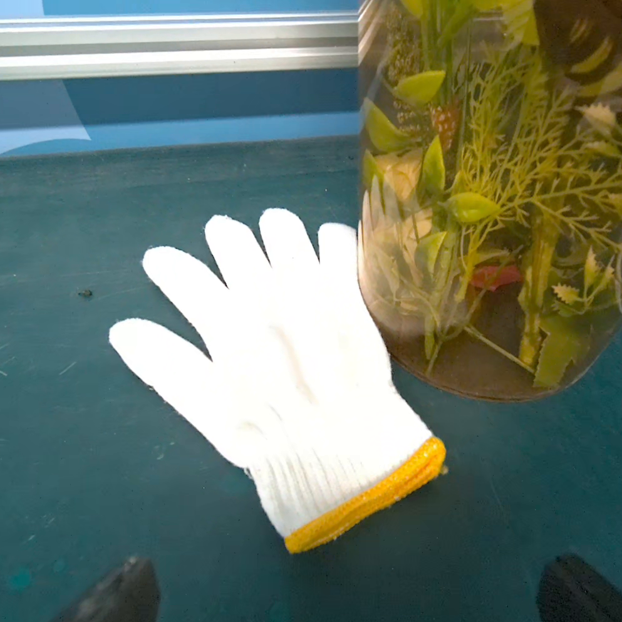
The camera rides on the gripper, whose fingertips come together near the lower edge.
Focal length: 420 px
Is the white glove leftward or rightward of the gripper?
left
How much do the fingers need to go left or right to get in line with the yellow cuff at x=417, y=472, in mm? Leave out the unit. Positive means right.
29
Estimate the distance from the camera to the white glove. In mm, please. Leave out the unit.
210
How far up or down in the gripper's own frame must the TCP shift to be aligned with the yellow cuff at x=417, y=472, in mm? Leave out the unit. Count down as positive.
33
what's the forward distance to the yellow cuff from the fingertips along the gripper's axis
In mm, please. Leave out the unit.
80
